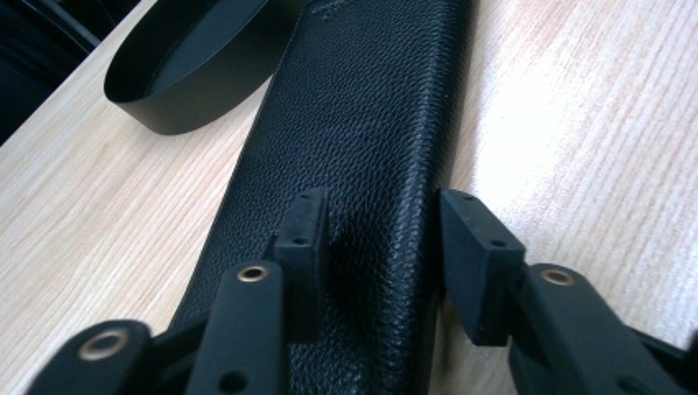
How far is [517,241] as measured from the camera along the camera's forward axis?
70 mm

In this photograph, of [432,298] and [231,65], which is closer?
[432,298]

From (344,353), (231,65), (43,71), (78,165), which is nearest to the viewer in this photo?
(344,353)

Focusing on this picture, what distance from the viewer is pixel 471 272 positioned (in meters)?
0.07

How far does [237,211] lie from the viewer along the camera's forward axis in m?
0.14

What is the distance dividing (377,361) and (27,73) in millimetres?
1807

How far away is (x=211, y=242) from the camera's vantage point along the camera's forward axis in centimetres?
13.4

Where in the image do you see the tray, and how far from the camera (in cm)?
(165, 106), 20.5 cm

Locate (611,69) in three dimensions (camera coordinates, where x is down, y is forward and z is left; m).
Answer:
(-0.042, 0.117, -0.086)

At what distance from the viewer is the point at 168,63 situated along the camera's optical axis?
0.29 m

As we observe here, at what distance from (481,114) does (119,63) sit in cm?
26.4

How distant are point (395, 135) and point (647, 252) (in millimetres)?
72

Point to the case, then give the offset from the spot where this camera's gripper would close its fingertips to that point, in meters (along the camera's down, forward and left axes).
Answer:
(362, 124), offset (-0.033, 0.011, 0.005)

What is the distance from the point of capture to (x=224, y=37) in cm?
27.2

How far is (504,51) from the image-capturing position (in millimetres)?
141

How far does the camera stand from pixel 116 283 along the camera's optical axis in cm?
18.0

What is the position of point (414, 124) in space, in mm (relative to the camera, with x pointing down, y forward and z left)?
(-22, 108, -20)

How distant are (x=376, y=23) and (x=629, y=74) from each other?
0.327 ft

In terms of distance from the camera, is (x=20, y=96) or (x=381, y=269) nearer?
(x=381, y=269)
